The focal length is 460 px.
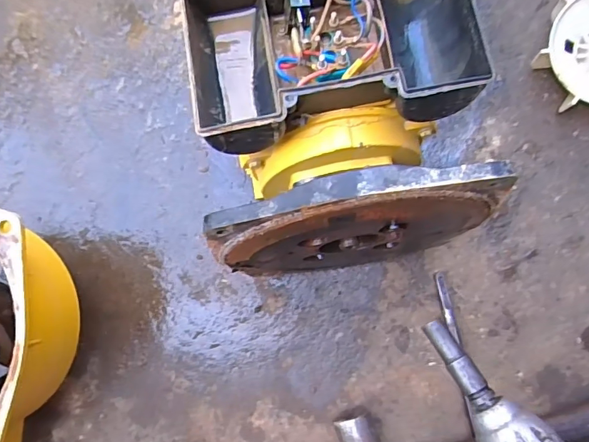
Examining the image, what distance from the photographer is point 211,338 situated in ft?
1.675

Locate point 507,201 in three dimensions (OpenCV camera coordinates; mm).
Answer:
(238, -19, 531)

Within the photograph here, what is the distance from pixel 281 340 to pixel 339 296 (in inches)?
3.23

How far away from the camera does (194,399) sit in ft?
1.655

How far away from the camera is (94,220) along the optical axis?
21.09 inches

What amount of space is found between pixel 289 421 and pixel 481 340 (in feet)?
0.750

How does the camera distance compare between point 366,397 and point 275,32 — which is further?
point 366,397

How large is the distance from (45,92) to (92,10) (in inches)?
4.45

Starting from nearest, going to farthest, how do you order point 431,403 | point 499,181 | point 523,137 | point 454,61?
1. point 499,181
2. point 454,61
3. point 431,403
4. point 523,137

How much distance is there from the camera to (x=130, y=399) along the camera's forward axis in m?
0.504

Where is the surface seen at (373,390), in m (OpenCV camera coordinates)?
(0.087, 0.187, 0.494)

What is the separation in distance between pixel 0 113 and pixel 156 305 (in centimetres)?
29.8

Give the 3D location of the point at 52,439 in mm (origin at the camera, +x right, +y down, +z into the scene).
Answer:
(-280, 254, 502)

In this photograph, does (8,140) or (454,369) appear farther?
(8,140)

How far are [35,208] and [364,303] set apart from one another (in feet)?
1.307

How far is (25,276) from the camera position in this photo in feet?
1.180

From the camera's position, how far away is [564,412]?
0.459 metres

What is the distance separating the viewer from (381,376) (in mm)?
496

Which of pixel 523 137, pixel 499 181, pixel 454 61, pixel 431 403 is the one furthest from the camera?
pixel 523 137

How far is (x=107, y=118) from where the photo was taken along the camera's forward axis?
0.551 meters

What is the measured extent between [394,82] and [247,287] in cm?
28.7

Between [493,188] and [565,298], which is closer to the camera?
[493,188]

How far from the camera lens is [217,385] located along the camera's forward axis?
505 mm
